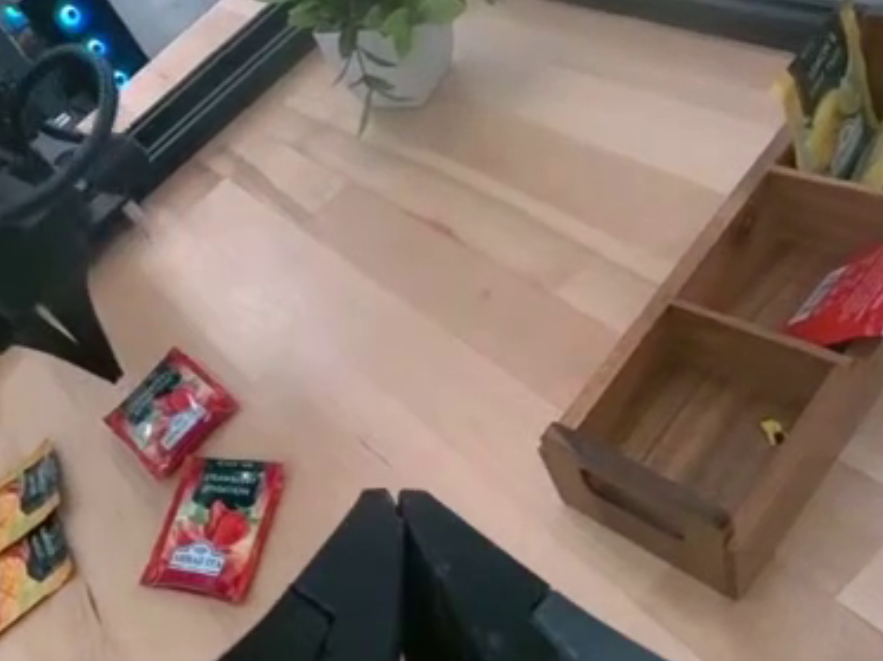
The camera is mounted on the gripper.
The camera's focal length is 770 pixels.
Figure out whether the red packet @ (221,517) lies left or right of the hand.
Left
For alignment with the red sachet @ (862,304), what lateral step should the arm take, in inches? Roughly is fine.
7 in to the right
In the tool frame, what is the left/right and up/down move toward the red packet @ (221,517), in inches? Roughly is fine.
3 in to the left, then 6 in down
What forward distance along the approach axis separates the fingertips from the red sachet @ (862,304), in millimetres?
Roughly 173 mm
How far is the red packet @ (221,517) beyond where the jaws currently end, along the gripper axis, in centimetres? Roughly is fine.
Roughly 26 cm
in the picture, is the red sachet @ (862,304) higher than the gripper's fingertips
Yes
